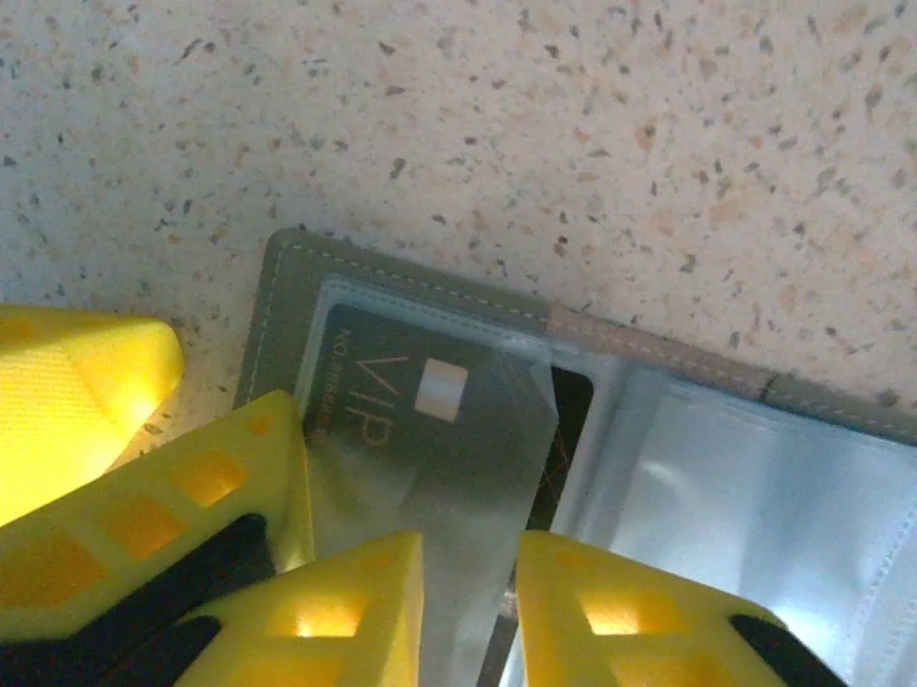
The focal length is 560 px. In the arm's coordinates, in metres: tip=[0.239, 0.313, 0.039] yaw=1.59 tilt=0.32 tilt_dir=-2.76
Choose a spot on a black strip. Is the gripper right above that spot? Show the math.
Black strip: at (573, 408)
Spot straight below the gripper: (480, 505)
Error right in the picture ≈ 0.018 m
Error up in the picture ≈ 0.020 m
Picture right, in the arm's axes = (cos(yaw), sin(yaw)) = (cos(1.59), sin(1.59)) = (-0.019, 1.000)
Picture up, in the arm's axes = (-sin(yaw), cos(yaw)) = (-1.000, -0.019)
Move = error right × picture right + error up × picture up = 0.018 × (-0.019, 1.000) + 0.020 × (-1.000, -0.019) = (-0.020, 0.018) m
Target = tip + move = (0.239, 0.313) + (-0.020, 0.018) = (0.219, 0.331) m
Length of the move = √((-0.020)² + 0.018²) = 0.027 m
Lined up (within 0.02 m)? 0.027 ≥ 0.02, so no
